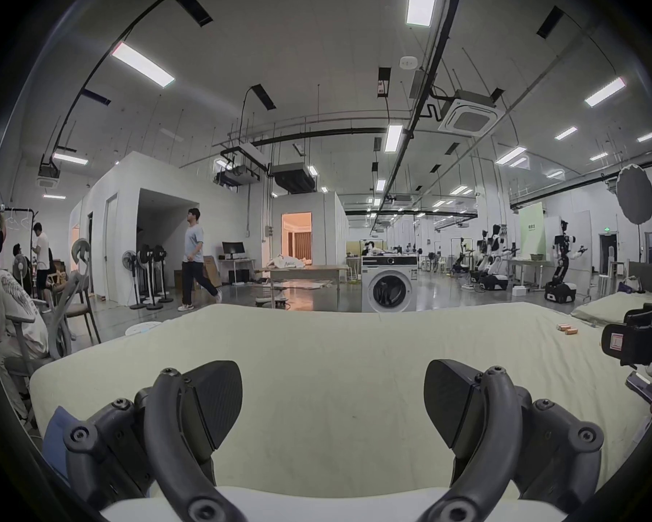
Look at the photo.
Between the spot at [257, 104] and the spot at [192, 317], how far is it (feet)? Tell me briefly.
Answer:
Roughly 20.7 ft.
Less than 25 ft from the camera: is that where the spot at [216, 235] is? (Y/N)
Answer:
Y
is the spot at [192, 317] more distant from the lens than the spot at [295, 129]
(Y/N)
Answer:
N
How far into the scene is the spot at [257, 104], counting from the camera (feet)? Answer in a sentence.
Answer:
I'd estimate 15.3 ft.
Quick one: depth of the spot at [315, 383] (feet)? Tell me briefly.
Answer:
Depth: 1.4 ft.
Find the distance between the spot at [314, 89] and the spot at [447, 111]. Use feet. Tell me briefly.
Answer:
Looks like 11.7 ft.
